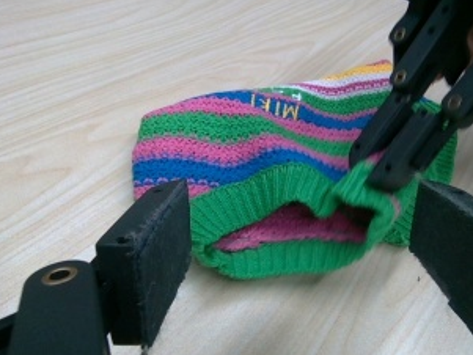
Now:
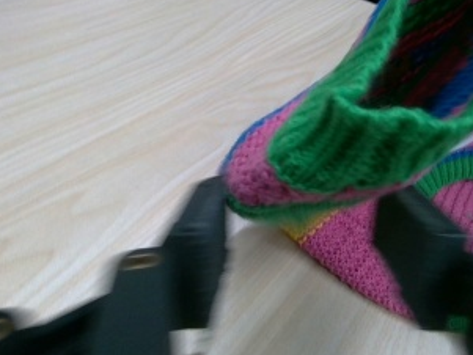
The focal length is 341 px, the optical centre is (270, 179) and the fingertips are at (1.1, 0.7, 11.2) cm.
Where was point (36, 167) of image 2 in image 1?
[57, 101]
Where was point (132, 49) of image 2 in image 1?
[146, 11]
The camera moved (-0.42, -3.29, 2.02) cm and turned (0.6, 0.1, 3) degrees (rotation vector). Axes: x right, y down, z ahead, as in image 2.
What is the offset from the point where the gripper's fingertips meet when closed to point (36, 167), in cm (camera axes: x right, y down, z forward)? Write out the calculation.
Same point in image 1: (57, 101)
Lens distortion: small
Corrected for the turn = (57, 101) rotated by (-0.6, -0.1, -3) degrees = (53, 116)
Shift in y = 116 - 167 = -51 px
Pixels from centre = 116 - 179 = -63 px
Depth = (focal length · move down - pixels from centre · move ahead) / shift = (341 · (-3.29) - (-63) · 2.02) / (-51) = (-1121.89 - (-127.26)) / (-51) = -994.63 / (-51) = 19.5 cm
Right of the camera = (x - centre x) · depth / focal length = (36 - 270) · 19.5 / 341 = -13.4 cm
Down from the camera = (y - centre y) · depth / focal length = (167 - 179) · 19.5 / 341 = -0.7 cm
From the fingertips = (right, down, depth) - fingertips = (-13.4, -0.7, 19.5) - (1.1, 0.7, 11.2) = (-14.5, -1.4, 8.3) cm
Would the fingertips close on that exact spot? no
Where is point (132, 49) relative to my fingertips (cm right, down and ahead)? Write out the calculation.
Same point in image 1: (146, 11)
Lens distortion: small
Corrected for the turn = (146, 11) rotated by (-0.6, -0.1, -3) degrees = (137, 22)
Shift in y = 22 - 49 = -27 px
Pixels from centre = 22 - 179 = -157 px
Depth = (focal length · move down - pixels from centre · move ahead) / shift = (341 · (-3.29) - (-157) · 2.02) / (-27) = (-1121.89 - (-317.14)) / (-27) = -804.75 / (-27) = 29.8 cm
Right of the camera ≈ -12.1 cm
Down from the camera ≈ -11.5 cm
From the fingertips = (right, down, depth) - fingertips = (-12.1, -11.5, 29.8) - (1.1, 0.7, 11.2) = (-13.2, -12.2, 18.6) cm
Would the fingertips close on that exact spot? no
